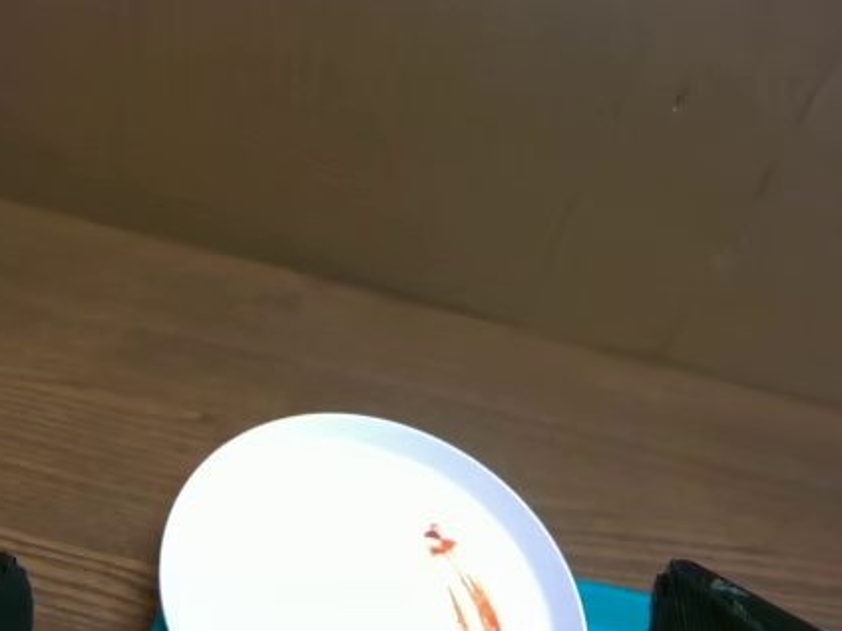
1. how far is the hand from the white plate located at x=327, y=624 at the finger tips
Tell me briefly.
approx 7.8 inches
